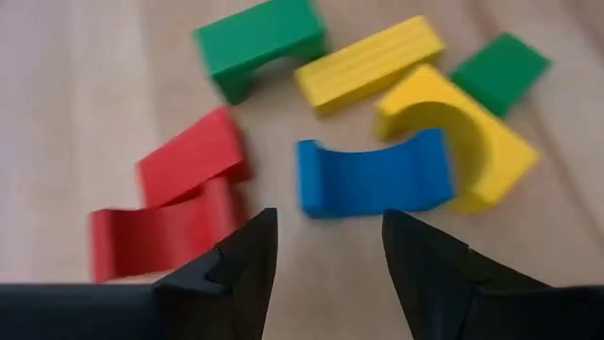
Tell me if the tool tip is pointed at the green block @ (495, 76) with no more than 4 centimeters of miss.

no

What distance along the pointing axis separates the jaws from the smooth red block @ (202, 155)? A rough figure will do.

4 centimeters ahead.

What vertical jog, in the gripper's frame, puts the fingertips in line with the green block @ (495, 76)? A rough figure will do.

The up/down offset of the green block @ (495, 76) from the tool axis, in the tool frame, is 5 centimeters up.

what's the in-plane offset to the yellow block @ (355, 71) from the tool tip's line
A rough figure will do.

I'd say 1 centimeter to the right and 5 centimeters up.

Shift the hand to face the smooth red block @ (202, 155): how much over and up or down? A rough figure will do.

6 centimeters to the left and 1 centimeter up to line up with the smooth red block @ (202, 155).

